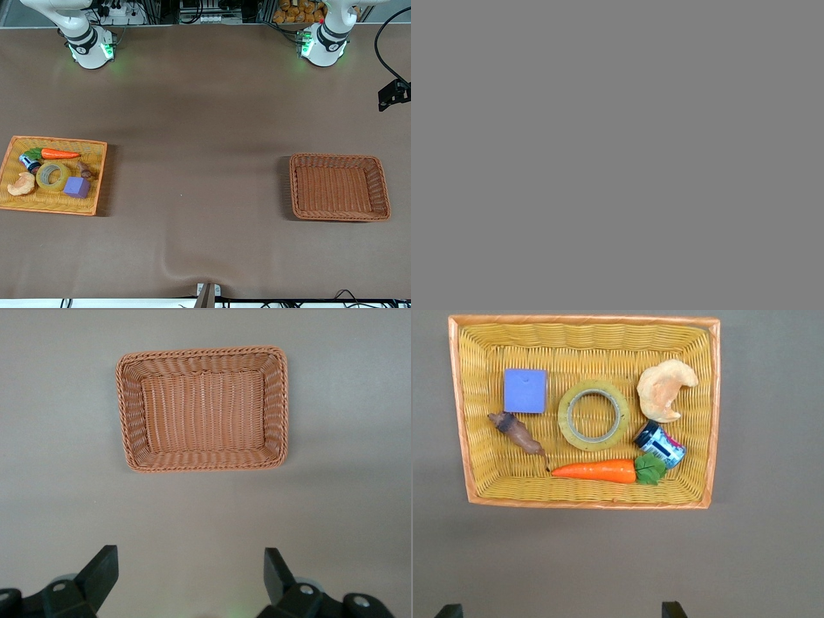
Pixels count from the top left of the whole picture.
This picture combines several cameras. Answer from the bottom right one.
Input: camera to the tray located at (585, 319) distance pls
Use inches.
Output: approx. 18.8in
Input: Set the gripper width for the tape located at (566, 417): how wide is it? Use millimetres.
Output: approx. 110mm
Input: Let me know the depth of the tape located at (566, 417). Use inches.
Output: approx. 20.6in
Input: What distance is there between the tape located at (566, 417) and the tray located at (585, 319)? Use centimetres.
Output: approx. 14.1cm
